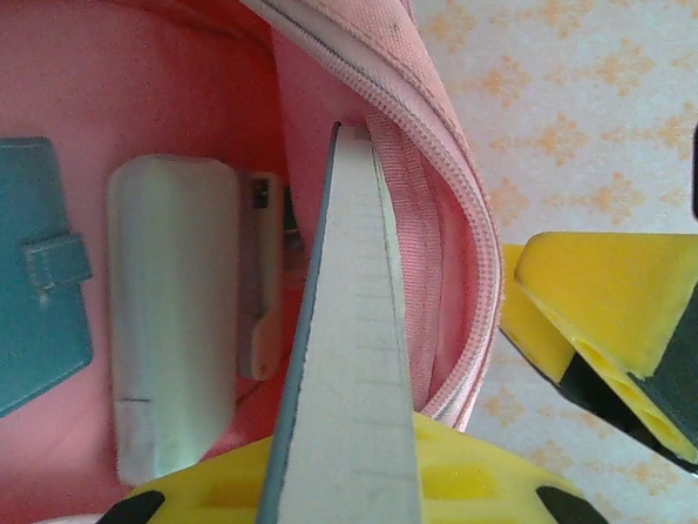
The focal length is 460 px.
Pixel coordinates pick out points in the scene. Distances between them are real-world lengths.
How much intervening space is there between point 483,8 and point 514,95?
0.105 m

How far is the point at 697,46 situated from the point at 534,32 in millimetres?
160

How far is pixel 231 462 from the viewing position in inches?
2.84

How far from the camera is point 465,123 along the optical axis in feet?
1.858

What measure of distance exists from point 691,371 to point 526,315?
0.090 metres

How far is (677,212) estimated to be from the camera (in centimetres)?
51.6

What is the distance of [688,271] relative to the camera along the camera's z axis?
3.86 inches

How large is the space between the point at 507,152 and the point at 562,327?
48.9cm

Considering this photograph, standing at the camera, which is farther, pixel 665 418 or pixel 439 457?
pixel 665 418

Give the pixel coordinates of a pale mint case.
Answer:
(168, 322)

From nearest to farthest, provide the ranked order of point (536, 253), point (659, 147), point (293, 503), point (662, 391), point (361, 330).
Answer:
point (293, 503) → point (361, 330) → point (662, 391) → point (536, 253) → point (659, 147)

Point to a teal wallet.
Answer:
[15,275]

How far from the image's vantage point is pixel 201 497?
0.211ft

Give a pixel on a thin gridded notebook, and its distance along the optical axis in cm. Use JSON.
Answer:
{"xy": [350, 334], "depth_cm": 6.6}

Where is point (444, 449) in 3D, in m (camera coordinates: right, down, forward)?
(0.015, 0.030, 0.074)

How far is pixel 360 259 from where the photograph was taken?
81 millimetres

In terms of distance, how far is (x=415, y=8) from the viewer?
0.554 meters

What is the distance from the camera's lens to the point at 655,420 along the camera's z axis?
0.106 meters

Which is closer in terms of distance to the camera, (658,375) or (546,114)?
(658,375)

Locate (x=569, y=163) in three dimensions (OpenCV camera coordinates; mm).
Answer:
(258, -115, 540)
